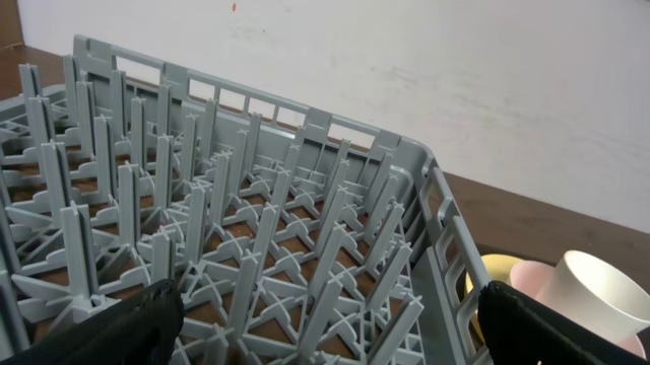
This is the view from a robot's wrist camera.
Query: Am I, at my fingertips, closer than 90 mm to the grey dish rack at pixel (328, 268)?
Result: No.
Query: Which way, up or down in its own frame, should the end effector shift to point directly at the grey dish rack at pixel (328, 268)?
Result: Down.
